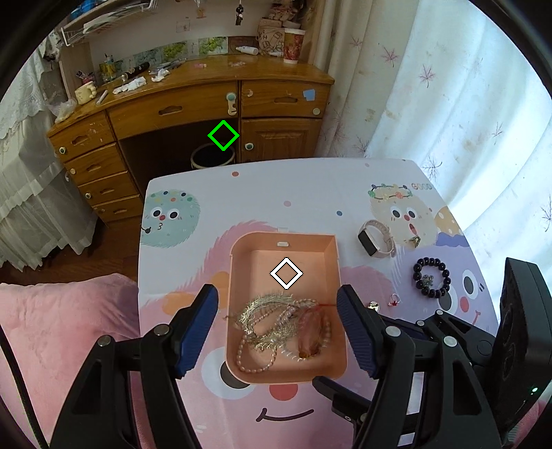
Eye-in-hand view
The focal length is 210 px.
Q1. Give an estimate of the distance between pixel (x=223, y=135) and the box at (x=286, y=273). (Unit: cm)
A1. 97.1cm

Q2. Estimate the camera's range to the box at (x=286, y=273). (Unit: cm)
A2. 28.4cm

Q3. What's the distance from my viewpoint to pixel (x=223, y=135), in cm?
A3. 101.4cm

